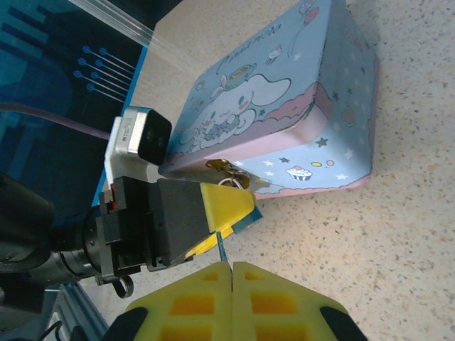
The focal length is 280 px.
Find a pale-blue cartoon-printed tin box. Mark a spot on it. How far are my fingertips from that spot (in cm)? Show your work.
Where the fingertips would meet: pixel (232, 276), depth ~ 9.3 cm
Pale-blue cartoon-printed tin box: pixel (283, 109), depth ~ 15.8 cm
Ahead = object depth - fingertip depth = 15.8 - 9.3 = 6.5 cm
Right of the fingertips ~ 3.0 cm
Down from the fingertips ~ -7.1 cm
Total distance = sqrt(ahead**2 + right**2 + down**2) = sqrt(6.5**2 + 3.0**2 + (-7.1)**2) = 10.1 cm
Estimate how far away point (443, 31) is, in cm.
20.3
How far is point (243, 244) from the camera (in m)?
0.29
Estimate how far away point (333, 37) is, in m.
0.17
